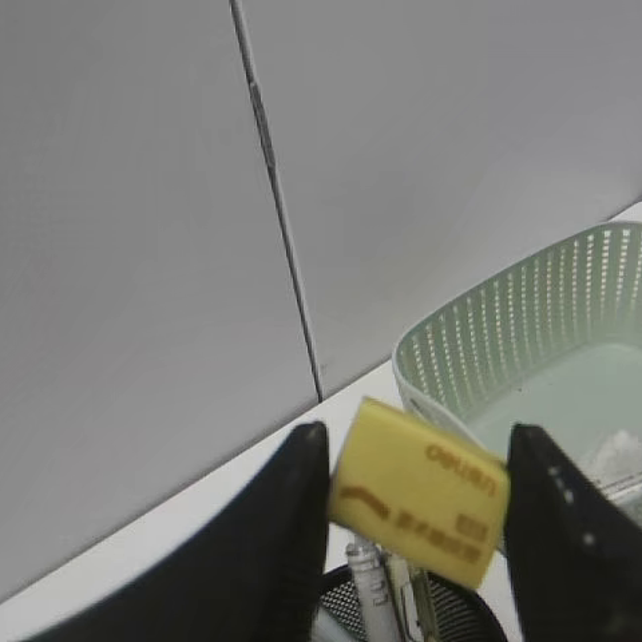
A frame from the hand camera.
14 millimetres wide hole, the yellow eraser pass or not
nope
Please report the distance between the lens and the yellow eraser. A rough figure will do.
111 millimetres
